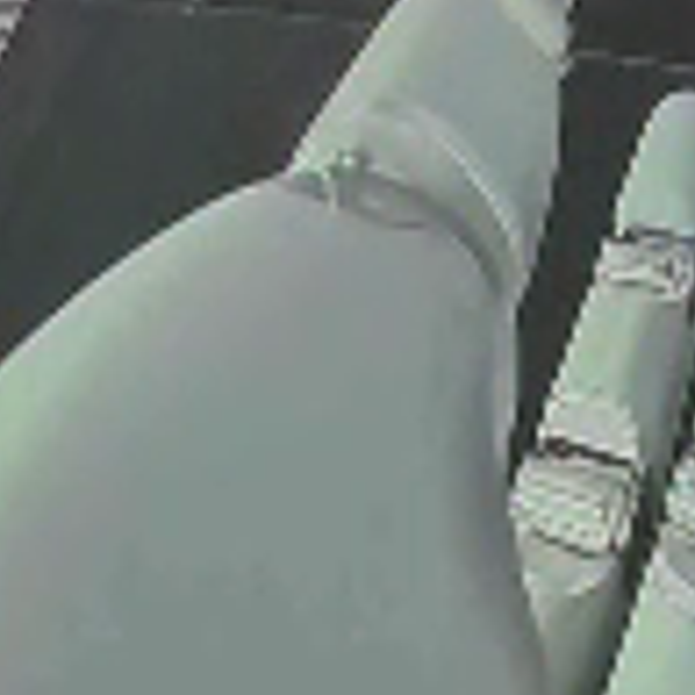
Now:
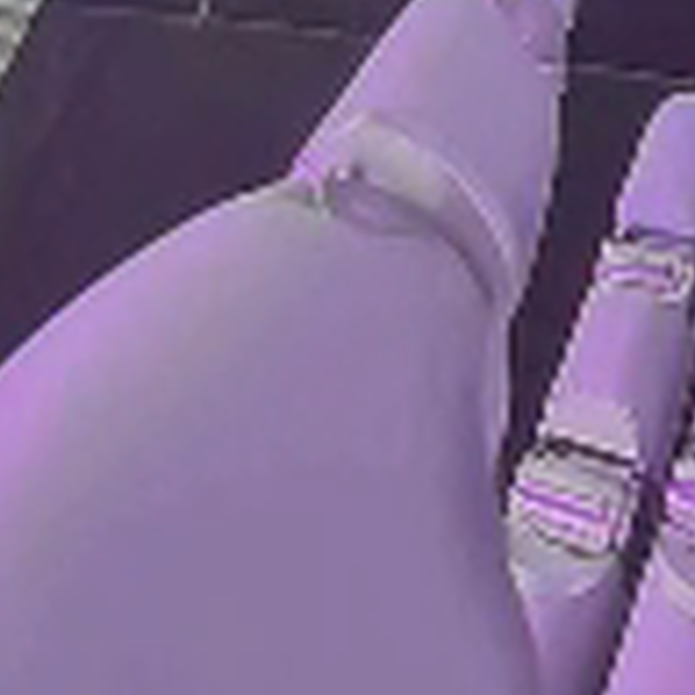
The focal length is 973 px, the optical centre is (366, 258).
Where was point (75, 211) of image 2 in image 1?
[71, 201]
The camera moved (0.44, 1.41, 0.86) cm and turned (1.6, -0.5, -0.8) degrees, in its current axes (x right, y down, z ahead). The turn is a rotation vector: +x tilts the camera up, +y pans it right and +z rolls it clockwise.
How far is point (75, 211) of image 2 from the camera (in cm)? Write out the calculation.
Same point in image 1: (71, 201)
Lens distortion: too large to triangulate
Depth by eye ≈ 95.9 cm
